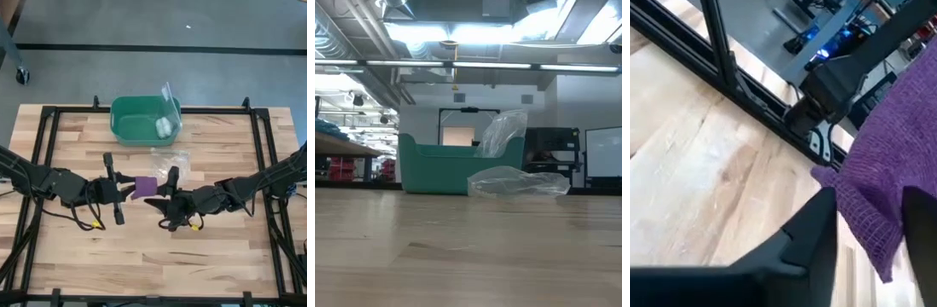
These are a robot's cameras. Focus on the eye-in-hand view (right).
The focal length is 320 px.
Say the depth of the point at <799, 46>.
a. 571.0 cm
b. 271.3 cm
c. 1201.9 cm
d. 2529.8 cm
b

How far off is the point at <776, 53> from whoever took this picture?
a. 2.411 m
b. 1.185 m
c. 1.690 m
a

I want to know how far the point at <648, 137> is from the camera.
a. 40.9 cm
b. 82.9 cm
a

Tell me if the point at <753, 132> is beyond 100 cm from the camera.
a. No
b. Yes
a

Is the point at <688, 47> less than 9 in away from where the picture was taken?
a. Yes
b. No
b

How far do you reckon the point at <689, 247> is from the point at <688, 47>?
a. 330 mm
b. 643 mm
a

